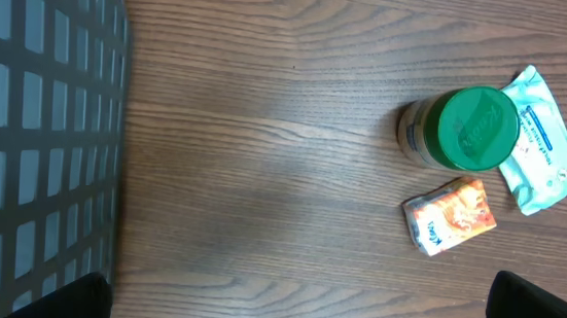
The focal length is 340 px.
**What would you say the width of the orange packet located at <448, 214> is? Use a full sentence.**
Width-wise, the orange packet located at <448, 214> comes in at 0.054 metres.

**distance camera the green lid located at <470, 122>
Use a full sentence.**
From where the picture was taken, the green lid located at <470, 122> is about 0.238 metres away.

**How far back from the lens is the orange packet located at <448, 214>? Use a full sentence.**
The depth at the orange packet located at <448, 214> is 0.316 metres.

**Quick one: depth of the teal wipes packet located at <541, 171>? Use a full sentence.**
The depth at the teal wipes packet located at <541, 171> is 0.316 metres.

